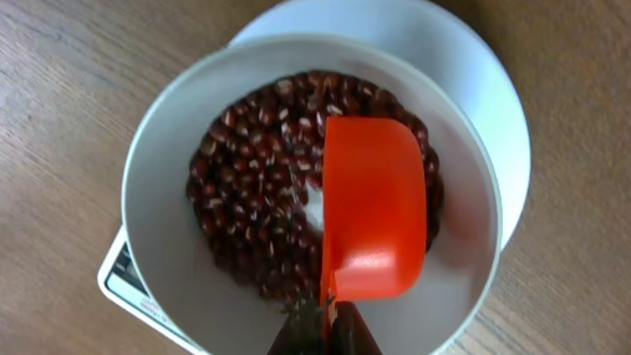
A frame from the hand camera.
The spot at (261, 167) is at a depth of 15.5 centimeters.
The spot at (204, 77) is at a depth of 12.2 centimeters.
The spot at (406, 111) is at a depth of 14.5 centimeters.
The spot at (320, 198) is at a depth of 16.2 centimeters.
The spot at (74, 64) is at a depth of 21.1 centimeters.
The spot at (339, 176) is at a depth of 10.6 centimeters.
